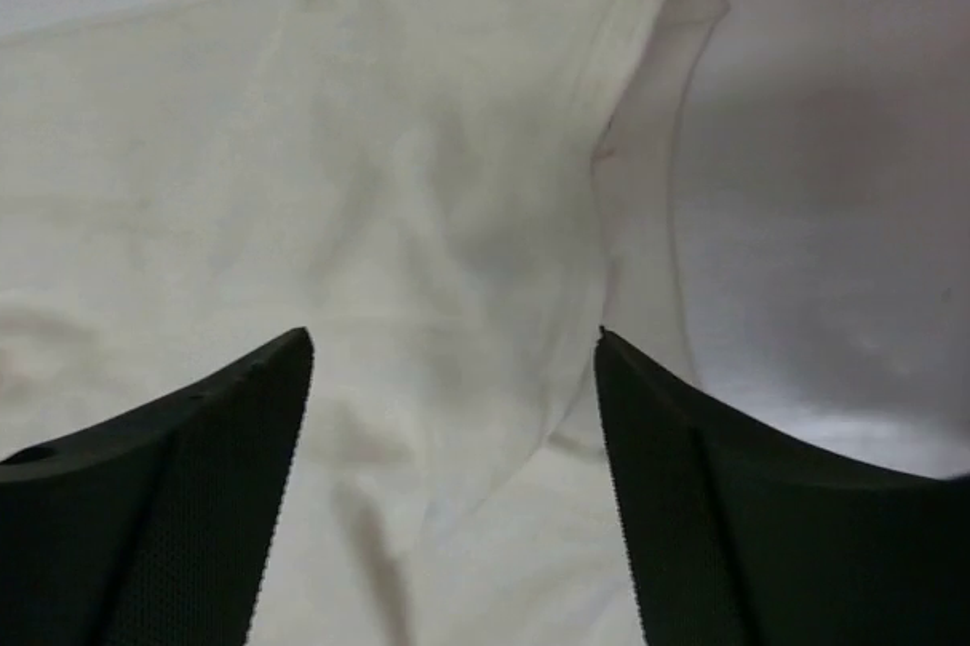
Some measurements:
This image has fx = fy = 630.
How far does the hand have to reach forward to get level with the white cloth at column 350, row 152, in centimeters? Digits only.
6.9

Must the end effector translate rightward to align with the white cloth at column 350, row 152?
nope

